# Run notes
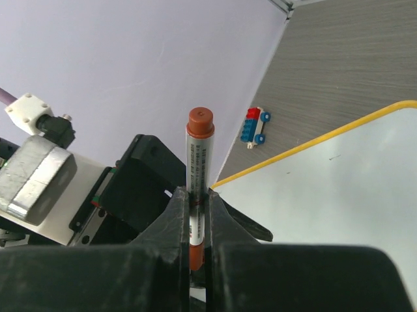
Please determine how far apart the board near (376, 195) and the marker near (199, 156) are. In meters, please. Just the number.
0.294
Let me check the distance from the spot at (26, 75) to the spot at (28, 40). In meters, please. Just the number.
0.081
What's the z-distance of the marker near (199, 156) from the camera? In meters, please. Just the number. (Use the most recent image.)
0.109
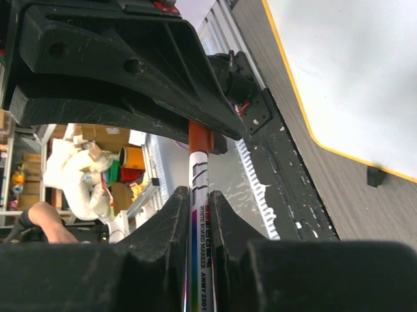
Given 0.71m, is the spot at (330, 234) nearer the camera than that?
yes
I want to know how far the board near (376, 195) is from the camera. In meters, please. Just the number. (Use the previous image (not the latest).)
0.323
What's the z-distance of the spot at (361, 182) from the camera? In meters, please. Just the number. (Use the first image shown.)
0.325
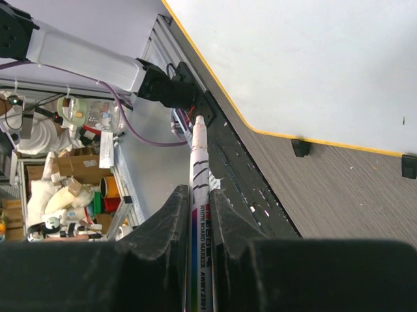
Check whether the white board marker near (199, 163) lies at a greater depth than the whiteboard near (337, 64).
no
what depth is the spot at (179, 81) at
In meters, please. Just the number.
0.628
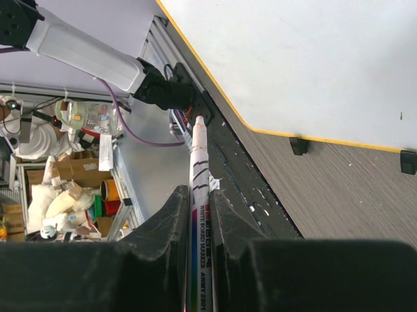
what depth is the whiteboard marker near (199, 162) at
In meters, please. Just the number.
0.146
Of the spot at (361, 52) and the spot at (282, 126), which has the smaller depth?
spot at (361, 52)
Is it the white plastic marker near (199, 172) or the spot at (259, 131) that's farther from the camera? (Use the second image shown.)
spot at (259, 131)
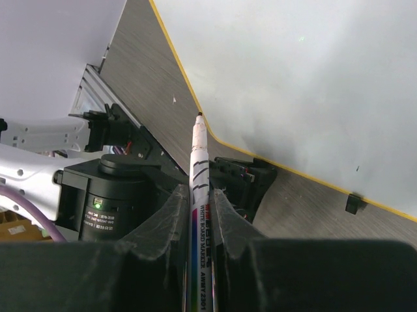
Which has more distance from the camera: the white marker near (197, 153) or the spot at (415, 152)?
spot at (415, 152)
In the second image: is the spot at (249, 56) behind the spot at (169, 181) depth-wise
no
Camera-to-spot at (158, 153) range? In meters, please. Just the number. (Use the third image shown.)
0.810
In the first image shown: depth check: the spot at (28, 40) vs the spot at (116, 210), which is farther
spot at (28, 40)
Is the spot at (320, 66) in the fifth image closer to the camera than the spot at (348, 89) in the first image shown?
yes
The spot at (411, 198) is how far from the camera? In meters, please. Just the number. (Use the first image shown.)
0.300
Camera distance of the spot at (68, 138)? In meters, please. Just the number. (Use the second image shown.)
3.301
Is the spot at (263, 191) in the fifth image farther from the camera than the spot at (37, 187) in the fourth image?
no
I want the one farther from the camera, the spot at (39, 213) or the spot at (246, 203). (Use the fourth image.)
spot at (39, 213)
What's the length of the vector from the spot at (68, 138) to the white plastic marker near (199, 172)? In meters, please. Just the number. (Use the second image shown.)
3.573
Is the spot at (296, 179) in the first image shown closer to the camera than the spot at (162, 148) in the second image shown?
yes
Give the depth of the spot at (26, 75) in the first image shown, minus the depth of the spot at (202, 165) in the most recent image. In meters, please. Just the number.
0.529
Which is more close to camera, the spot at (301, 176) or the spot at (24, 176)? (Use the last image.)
spot at (24, 176)
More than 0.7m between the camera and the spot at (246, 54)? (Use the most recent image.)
no
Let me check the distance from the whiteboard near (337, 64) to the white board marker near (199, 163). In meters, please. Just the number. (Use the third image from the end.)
0.197
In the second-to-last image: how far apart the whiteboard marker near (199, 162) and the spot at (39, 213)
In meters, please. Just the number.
3.602
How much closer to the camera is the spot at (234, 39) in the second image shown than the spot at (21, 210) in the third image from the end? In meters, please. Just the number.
2.951
